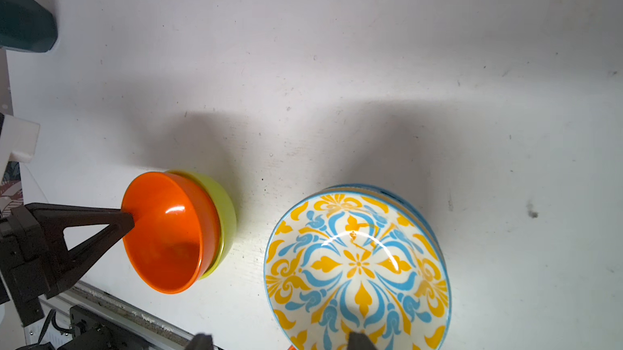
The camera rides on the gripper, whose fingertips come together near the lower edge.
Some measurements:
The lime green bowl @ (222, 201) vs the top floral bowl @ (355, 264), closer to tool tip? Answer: the top floral bowl
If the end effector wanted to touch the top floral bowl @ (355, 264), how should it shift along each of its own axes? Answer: right 2.4 inches / down 2.3 inches / forward 4.3 inches
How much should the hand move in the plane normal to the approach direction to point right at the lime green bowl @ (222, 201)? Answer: left 2.3 inches / down 1.7 inches
